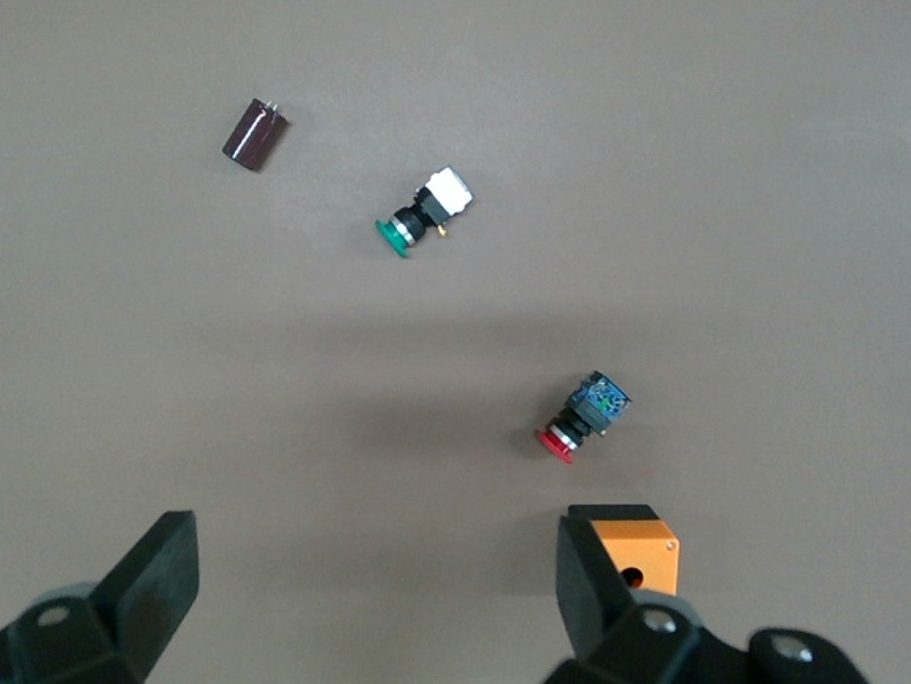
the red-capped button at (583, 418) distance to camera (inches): 20.5
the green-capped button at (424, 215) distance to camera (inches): 19.6
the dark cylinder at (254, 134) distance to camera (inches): 19.2
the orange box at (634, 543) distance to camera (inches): 19.5
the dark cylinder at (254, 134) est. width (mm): 33
